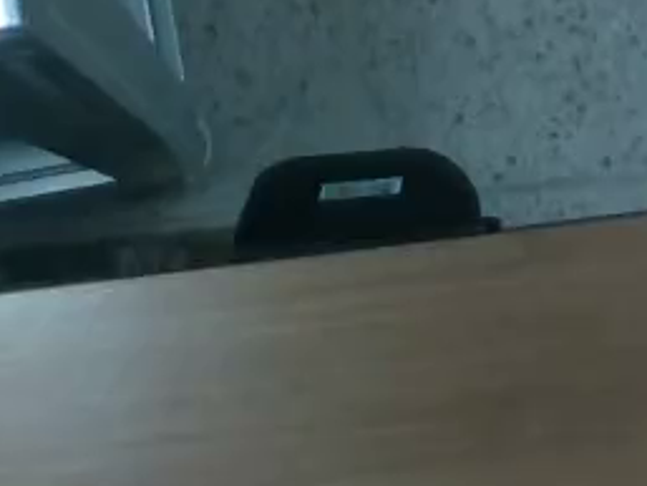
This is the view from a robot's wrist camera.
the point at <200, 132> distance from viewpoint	1.130 meters
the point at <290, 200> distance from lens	0.840 meters
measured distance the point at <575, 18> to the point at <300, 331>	0.748 meters
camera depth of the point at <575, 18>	1.214 meters
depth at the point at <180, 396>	0.521 meters
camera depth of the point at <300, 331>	0.521 meters
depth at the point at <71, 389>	0.522 meters
